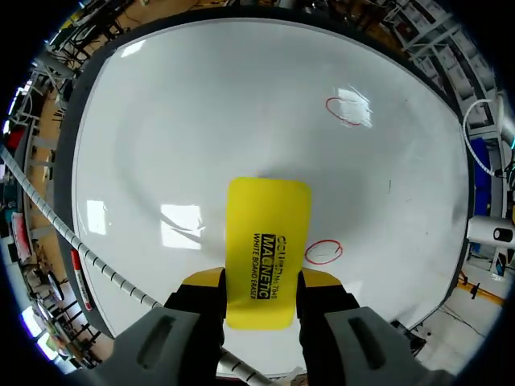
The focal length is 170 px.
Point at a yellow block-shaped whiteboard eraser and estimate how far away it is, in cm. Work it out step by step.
Pixel: (269, 211)
Opposite edges: (226, 253), (303, 254)
Apparent size = sqrt((303 - 226)**2 + (254 - 253)**2) = 77 px
Physical size ~ 4.2 cm
Depth = focal length * physical size / apparent size = 170 * 4.2 / 77 = 9.3 cm
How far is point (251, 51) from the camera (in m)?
0.15
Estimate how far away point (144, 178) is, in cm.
14.5
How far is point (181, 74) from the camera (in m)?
0.14
